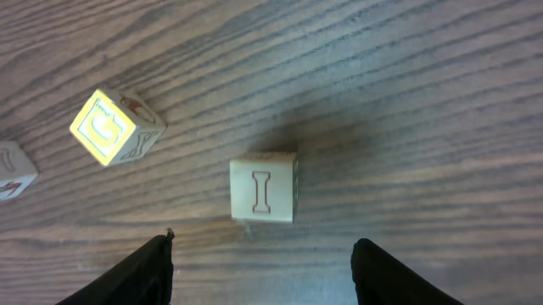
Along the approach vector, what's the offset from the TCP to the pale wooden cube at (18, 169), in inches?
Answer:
~3.3 in
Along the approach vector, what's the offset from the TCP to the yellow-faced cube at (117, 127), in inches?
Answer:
~2.4 in
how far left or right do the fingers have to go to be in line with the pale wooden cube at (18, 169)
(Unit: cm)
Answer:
Left: 16.5 cm
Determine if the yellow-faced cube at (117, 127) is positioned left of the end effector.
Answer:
Yes
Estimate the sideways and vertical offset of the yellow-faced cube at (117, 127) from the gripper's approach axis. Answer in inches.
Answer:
Left: 3.1 in, up: 0.9 in
